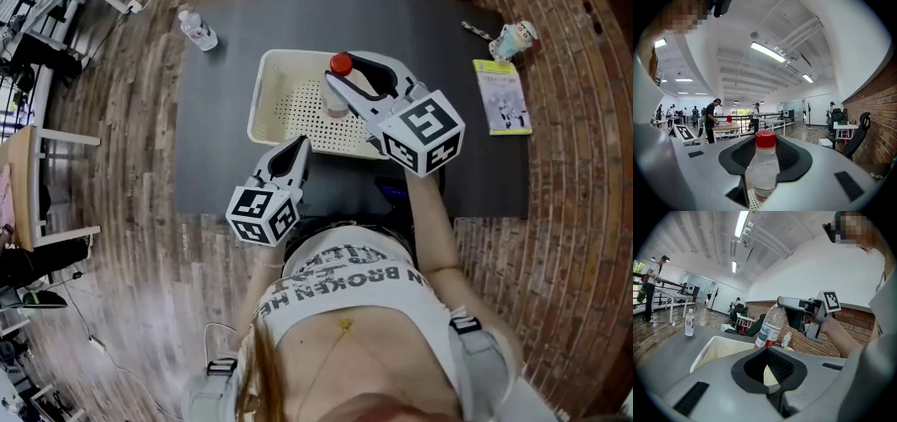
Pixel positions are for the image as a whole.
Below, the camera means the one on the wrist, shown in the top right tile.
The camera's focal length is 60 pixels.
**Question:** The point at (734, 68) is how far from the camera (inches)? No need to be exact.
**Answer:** About 120 inches.

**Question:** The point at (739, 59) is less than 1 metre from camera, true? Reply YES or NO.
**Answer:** NO.

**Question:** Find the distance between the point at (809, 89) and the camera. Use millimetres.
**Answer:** About 4078 millimetres.

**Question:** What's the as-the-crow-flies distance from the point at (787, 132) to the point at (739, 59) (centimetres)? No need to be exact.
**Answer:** About 438 centimetres.

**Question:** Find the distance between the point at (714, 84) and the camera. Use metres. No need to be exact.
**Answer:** About 2.65 metres.

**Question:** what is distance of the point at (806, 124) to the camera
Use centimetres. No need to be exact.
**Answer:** About 421 centimetres.

